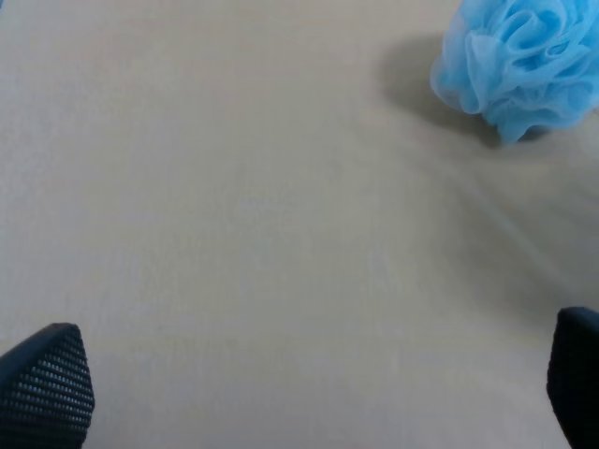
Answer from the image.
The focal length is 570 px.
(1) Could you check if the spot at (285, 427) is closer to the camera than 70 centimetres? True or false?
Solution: true
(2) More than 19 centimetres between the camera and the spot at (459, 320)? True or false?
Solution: true
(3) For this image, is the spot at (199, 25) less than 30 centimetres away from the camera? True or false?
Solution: false
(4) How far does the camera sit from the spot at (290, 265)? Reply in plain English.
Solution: I'd say 41.0 centimetres.
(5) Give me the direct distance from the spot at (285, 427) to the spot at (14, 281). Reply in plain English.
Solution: I get 21.1 centimetres.
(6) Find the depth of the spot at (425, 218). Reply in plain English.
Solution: Depth: 43.6 centimetres.
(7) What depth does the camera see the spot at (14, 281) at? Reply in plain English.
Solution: I'd estimate 39.6 centimetres.
